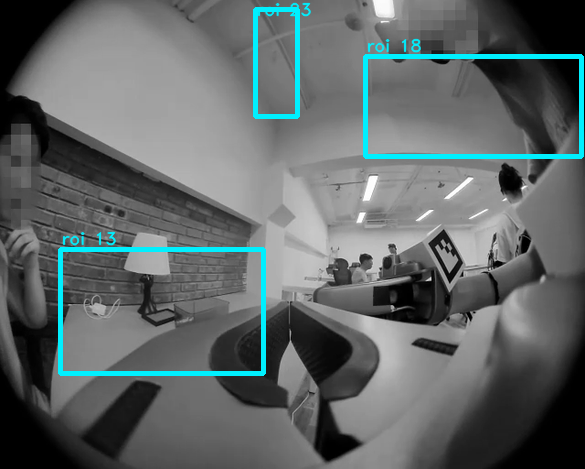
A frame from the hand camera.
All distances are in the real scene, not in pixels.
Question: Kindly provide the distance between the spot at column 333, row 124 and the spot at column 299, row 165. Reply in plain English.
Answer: Somewhere around 0.75 m.

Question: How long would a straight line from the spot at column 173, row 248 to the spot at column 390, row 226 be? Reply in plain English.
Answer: My estimate is 6.01 m.

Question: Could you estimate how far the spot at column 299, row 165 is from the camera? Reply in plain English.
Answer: I'd estimate 1.48 m.

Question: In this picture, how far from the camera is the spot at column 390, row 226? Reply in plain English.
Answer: Approximately 4.63 m.

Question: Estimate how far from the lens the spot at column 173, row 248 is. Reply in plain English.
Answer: It's roughly 0.68 m from the lens.

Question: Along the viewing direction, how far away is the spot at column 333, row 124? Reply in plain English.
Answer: It's 1.42 m away.

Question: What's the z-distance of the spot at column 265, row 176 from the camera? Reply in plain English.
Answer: Roughly 1.47 m.

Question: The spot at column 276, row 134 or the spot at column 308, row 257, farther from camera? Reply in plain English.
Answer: It's the spot at column 308, row 257.

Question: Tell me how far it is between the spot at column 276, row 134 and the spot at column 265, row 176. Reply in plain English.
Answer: 0.81 m

